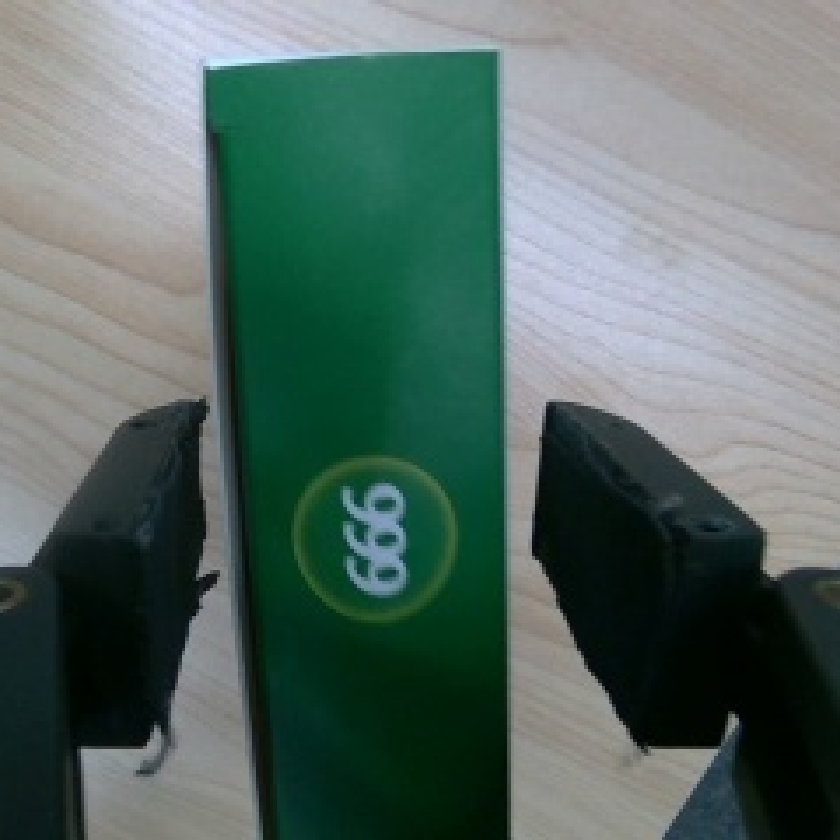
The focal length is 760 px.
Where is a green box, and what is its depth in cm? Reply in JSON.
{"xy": [355, 183], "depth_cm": 7.8}
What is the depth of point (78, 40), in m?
0.202
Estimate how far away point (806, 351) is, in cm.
21.6
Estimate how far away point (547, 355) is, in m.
0.215
